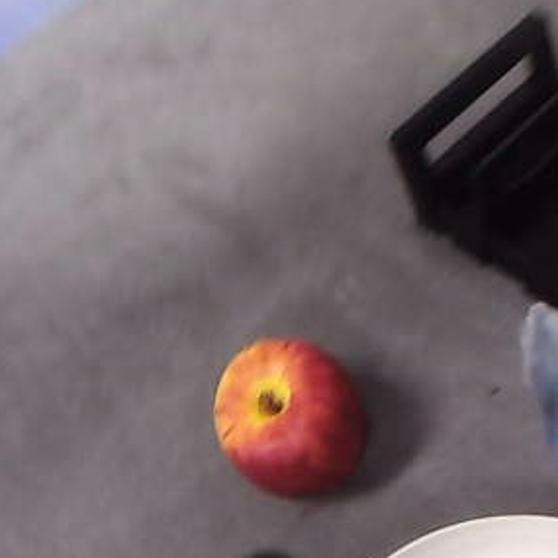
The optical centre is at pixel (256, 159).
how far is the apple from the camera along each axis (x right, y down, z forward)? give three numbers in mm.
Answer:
(15, 118, 398)
